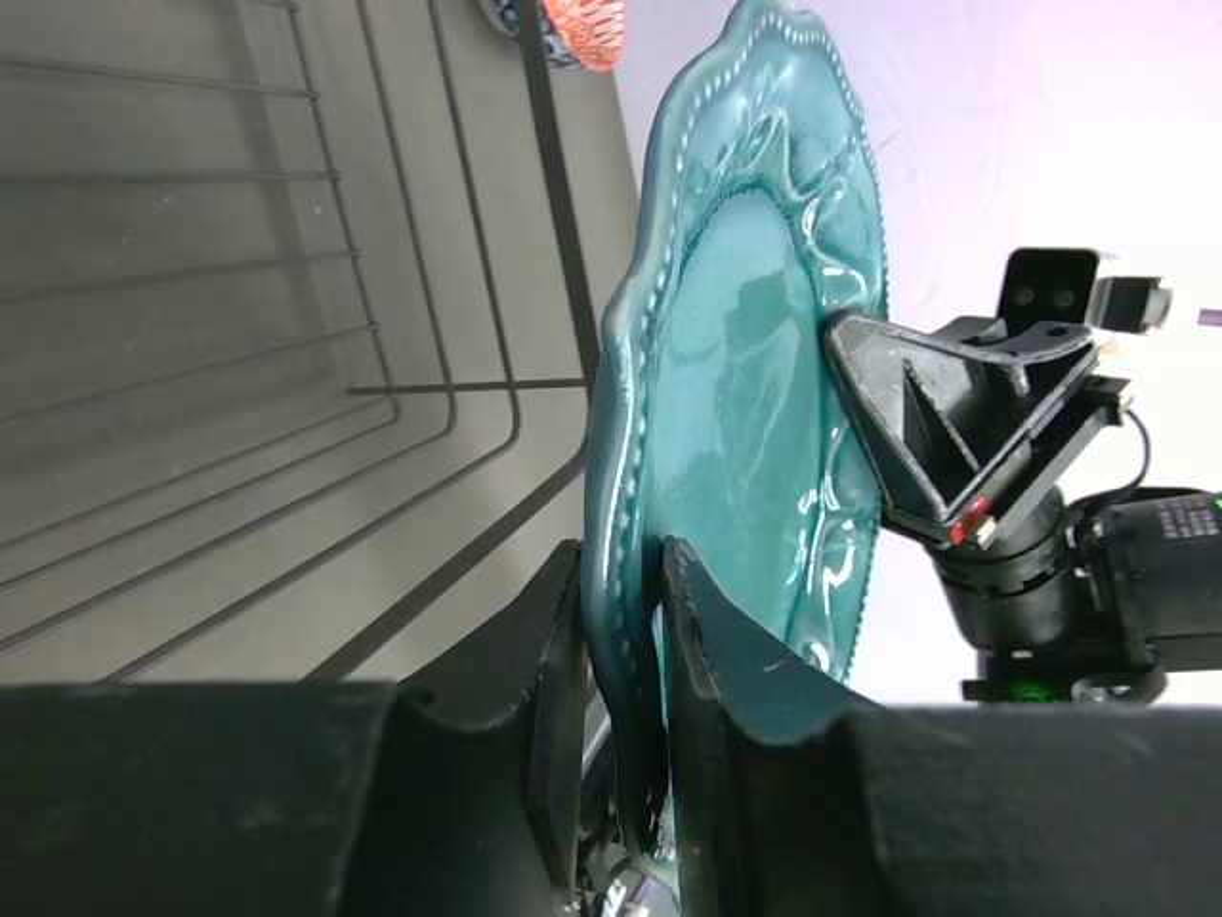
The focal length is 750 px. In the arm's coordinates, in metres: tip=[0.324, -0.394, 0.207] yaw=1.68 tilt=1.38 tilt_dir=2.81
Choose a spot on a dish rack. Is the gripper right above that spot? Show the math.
Dish rack: pixel (264, 476)
Going straight down, the gripper lands at: (90, 580)
Error right in the picture ≈ 0.056 m
Error up in the picture ≈ 0.043 m
Picture right, in the arm's axes = (cos(yaw), sin(yaw)) = (cos(1.68), sin(1.68)) = (-0.109, 0.994)
Picture up, in the arm's axes = (-sin(yaw), cos(yaw)) = (-0.994, -0.109)
Move = error right × picture right + error up × picture up = 0.056 × (-0.109, 0.994) + 0.043 × (-0.994, -0.109) = (-0.049, 0.051) m
New position = tip + move = (0.324, -0.394) + (-0.049, 0.051) = (0.275, -0.343) m
Length of the move = √((-0.049)² + 0.051²) = 0.071 m
Lined up (within 0.02 m)? 0.071 ≥ 0.02, so no
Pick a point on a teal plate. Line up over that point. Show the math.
Teal plate: pixel (722, 444)
Going straight down, the gripper lands at: (90, 580)
Error right in the picture ≈ 0.033 m
Error up in the picture ≈ 0.030 m
Picture right, in the arm's axes = (cos(yaw), sin(yaw)) = (cos(1.68), sin(1.68)) = (-0.109, 0.994)
Picture up, in the arm's axes = (-sin(yaw), cos(yaw)) = (-0.994, -0.109)
Move = error right × picture right + error up × picture up = 0.033 × (-0.109, 0.994) + 0.030 × (-0.994, -0.109) = (-0.033, 0.030) m
New position = tip + move = (0.324, -0.394) + (-0.033, 0.030) = (0.291, -0.364) m
Length of the move = √((-0.033)² + 0.030²) = 0.045 m
Lined up before moving (within 0.02 m)? 0.045 ≥ 0.02, so no
